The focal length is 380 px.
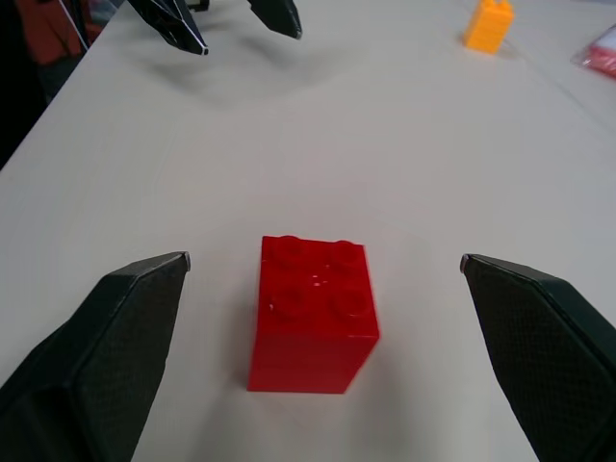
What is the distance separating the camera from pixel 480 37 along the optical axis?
357 millimetres

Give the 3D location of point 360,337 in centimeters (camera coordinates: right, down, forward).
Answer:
(1.4, 2.7, 9.7)

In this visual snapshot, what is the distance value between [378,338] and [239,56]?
24.0 centimetres

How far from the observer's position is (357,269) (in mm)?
111

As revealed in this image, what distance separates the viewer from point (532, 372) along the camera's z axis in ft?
0.234

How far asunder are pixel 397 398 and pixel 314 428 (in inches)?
1.15

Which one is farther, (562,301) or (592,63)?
(592,63)

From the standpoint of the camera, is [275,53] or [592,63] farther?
[592,63]

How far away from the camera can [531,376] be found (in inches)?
2.82

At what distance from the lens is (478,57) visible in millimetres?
352

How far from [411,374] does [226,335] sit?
0.208 feet

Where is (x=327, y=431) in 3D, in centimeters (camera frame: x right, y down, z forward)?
(0.7, 6.2, 11.6)

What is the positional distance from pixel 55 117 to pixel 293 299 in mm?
178

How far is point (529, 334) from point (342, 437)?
6.9 centimetres

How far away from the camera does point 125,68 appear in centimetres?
23.7

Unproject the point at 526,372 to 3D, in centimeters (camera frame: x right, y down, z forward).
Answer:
(4.3, 2.8, 7.3)

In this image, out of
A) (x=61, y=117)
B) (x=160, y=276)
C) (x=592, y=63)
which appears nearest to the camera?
(x=160, y=276)

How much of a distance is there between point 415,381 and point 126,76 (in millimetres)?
232

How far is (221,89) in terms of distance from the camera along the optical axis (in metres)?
0.238

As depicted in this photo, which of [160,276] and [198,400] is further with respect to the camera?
[198,400]

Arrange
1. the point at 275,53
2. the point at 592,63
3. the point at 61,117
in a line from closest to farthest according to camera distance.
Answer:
the point at 61,117, the point at 275,53, the point at 592,63

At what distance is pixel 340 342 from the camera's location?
9.8 centimetres

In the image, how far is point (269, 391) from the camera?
12.1 centimetres
